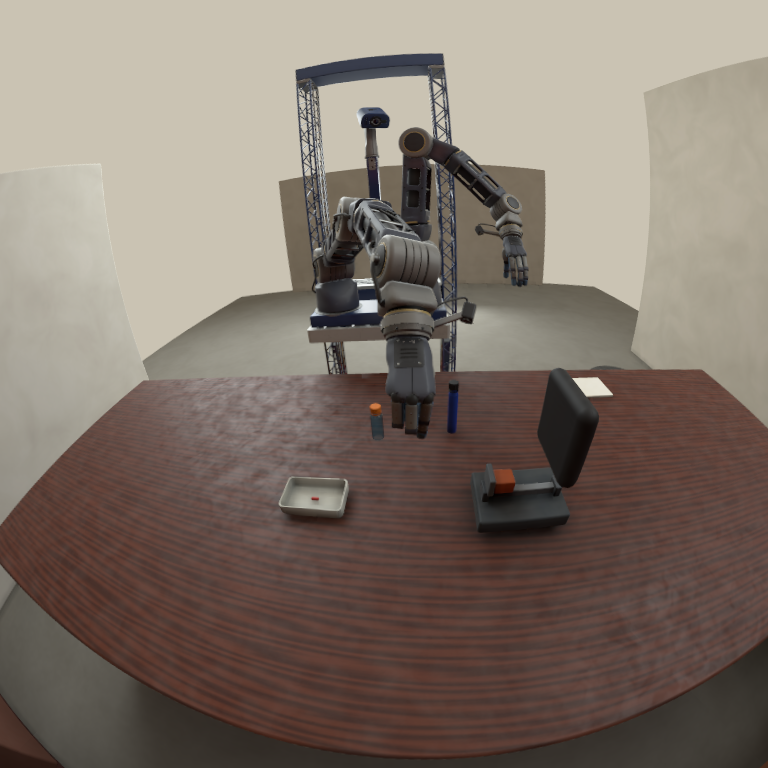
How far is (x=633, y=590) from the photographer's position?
33.4 centimetres

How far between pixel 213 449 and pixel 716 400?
1.57 meters

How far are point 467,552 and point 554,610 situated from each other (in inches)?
6.77

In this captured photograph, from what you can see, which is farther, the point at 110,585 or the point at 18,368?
the point at 18,368

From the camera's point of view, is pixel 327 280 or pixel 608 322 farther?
pixel 608 322

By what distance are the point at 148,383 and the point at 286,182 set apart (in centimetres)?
537.4

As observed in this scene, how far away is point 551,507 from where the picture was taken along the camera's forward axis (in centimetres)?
47.0

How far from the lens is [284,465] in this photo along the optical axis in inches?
26.82

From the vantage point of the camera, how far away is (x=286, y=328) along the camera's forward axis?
4068 millimetres

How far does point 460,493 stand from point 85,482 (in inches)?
37.84

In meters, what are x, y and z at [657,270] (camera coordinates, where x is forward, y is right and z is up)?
(2.221, 2.599, 1.078)

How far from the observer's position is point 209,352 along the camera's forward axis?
141.42 inches

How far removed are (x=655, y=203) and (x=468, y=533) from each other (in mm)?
3457

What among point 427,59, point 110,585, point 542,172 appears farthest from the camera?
point 542,172

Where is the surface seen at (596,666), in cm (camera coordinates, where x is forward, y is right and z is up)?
(25.3, 28.3, -37.6)

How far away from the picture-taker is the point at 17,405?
106.1 cm

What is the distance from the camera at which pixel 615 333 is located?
3.31 metres

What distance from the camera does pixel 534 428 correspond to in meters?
0.73

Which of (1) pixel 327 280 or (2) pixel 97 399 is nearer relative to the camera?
(1) pixel 327 280

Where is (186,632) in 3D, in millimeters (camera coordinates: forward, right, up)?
(333, -301, -379)

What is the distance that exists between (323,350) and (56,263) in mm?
2588

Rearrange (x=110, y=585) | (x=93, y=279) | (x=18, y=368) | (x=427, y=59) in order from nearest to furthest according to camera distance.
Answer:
(x=110, y=585)
(x=427, y=59)
(x=18, y=368)
(x=93, y=279)

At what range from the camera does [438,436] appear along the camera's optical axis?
73.7 cm
